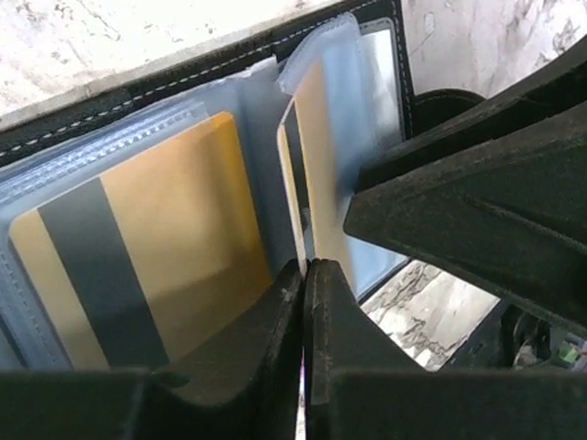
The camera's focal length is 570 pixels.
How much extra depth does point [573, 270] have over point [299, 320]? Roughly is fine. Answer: 4 cm
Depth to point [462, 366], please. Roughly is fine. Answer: 29 cm
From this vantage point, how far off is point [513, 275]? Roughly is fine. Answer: 16 cm
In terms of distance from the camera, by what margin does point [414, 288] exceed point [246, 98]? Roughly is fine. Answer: 10 cm
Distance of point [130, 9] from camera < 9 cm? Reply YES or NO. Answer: NO
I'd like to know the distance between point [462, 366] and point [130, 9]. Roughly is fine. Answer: 24 cm
